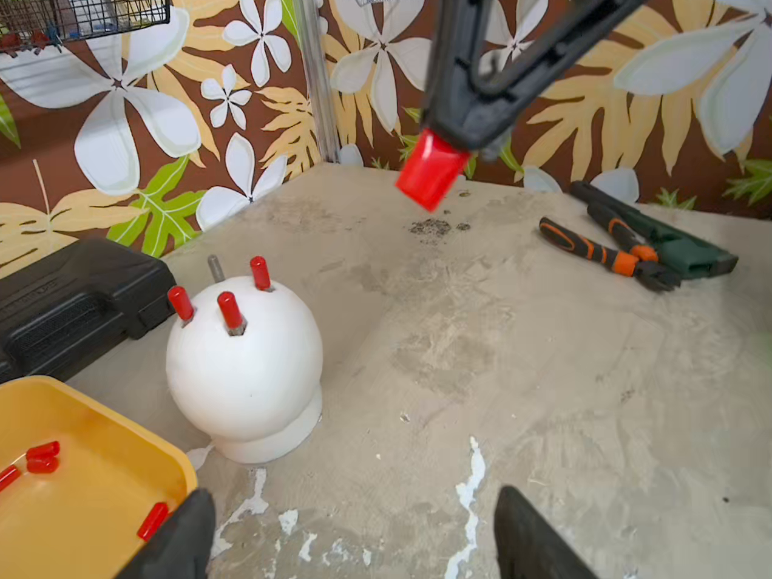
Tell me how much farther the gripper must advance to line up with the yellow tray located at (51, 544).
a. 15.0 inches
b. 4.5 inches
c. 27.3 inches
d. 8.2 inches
b
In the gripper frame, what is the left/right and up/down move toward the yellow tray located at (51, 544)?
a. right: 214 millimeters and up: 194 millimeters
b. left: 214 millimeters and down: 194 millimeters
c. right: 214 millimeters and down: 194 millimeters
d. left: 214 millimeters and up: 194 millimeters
b
